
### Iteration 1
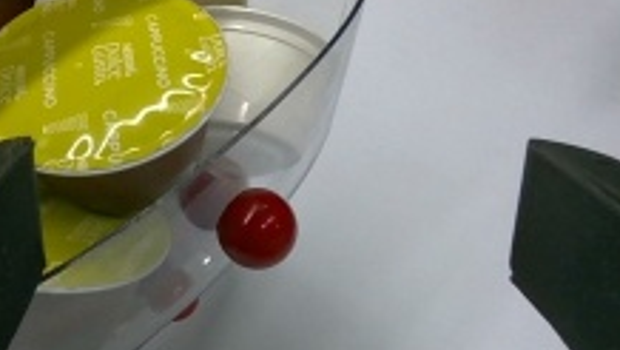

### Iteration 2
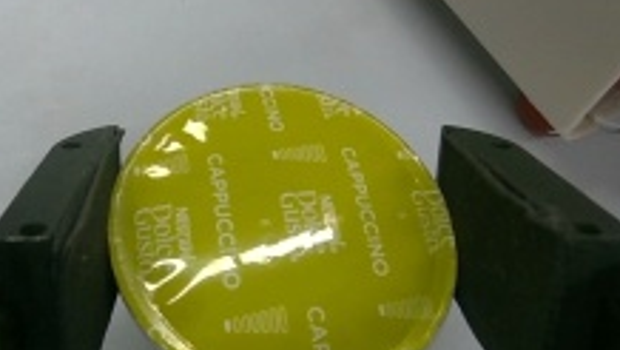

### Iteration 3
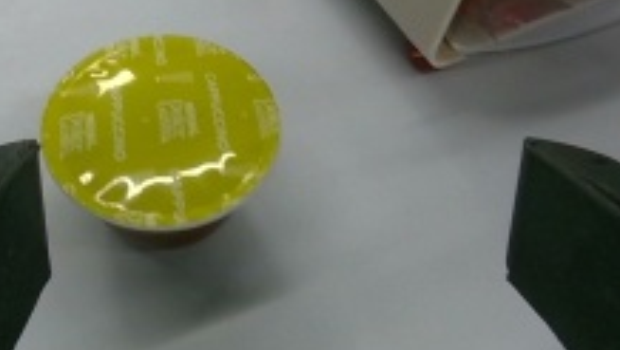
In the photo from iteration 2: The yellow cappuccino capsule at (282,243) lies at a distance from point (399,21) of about 0.122 metres.
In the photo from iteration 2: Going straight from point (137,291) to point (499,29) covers 0.116 metres.
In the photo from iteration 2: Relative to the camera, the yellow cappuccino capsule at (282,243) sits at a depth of 0.088 metres.
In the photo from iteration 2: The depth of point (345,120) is 0.099 metres.
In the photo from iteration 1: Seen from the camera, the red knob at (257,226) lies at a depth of 0.151 metres.
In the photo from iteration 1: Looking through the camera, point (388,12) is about 0.407 metres away.
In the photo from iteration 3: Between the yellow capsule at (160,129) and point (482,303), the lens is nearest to the yellow capsule at (160,129).
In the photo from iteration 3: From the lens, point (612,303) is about 0.081 metres away.
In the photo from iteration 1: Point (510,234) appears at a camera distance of 0.304 metres.
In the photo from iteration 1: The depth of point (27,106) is 0.134 metres.
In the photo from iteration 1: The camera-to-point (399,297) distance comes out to 0.278 metres.
